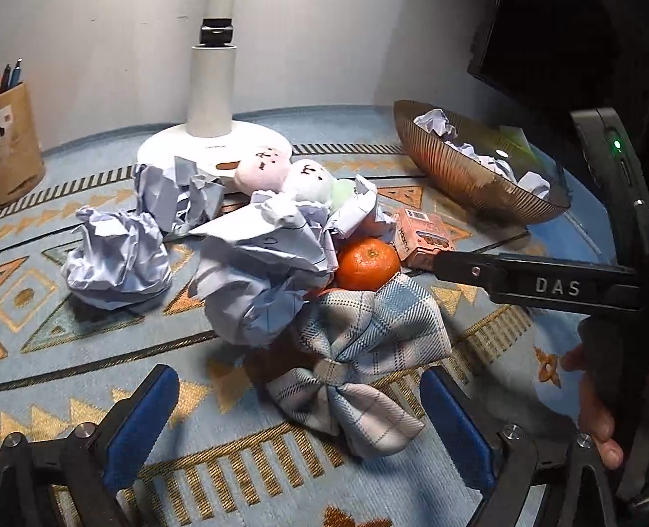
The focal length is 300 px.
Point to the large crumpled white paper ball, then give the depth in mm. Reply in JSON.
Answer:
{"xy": [261, 269], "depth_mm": 97}

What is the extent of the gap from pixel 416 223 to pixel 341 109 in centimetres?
28.4

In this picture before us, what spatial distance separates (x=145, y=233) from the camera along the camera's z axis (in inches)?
5.03

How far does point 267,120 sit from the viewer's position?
36.9cm

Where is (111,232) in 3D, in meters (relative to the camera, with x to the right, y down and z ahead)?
(-0.103, -0.017, 0.118)

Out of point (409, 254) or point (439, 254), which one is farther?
point (409, 254)

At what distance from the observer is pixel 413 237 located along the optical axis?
21.6 cm

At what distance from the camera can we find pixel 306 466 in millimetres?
110

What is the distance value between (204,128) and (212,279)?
0.806 feet

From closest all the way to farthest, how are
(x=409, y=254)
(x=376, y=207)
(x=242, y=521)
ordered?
(x=242, y=521)
(x=376, y=207)
(x=409, y=254)

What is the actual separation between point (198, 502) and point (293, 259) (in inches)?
4.27

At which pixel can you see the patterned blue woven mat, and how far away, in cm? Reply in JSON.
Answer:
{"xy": [57, 395], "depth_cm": 9.3}

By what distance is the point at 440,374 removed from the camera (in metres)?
0.10

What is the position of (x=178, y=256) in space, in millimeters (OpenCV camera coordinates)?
(-95, -5, 179)

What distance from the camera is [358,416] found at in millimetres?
107

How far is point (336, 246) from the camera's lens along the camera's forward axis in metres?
0.17

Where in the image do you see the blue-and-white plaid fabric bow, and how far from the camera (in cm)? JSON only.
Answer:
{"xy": [356, 364], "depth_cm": 11.0}

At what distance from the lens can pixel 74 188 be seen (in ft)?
0.68

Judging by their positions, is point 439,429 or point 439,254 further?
point 439,254

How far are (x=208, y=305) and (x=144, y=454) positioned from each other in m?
0.06
